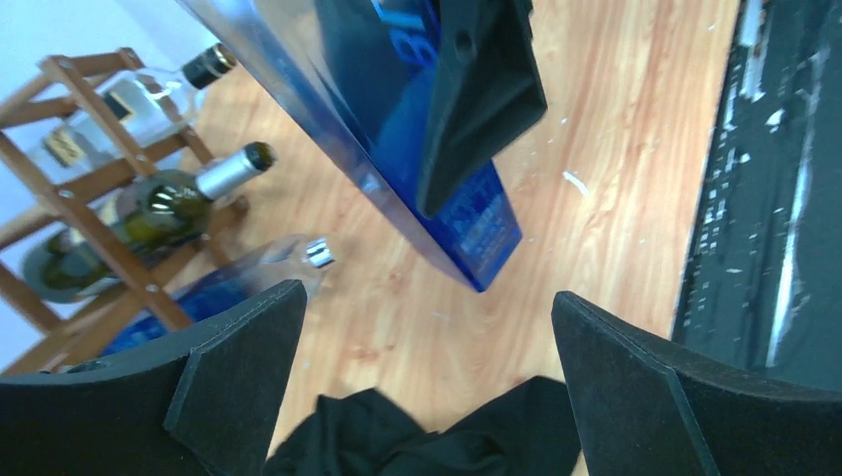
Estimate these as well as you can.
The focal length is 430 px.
Prompt: Would tapping the bottle at (156, 217) from the left move it closer to the middle of the image?
Response: yes

Prompt: To keep clear of the bottle at (156, 217), which way should the gripper head, right or left, from the camera's view?
Response: right

Prompt: Viewed in portrait after a clockwise quarter-turn, does the rack at (60, 207) lie toward the top or bottom?
Response: top

